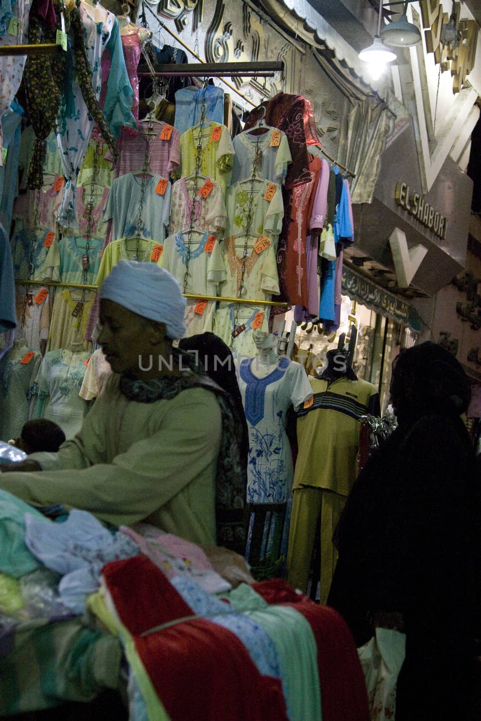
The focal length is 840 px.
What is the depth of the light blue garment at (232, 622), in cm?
211.7
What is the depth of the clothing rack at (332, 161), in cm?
619.5
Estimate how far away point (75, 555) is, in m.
2.027
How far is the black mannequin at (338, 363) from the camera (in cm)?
585.2
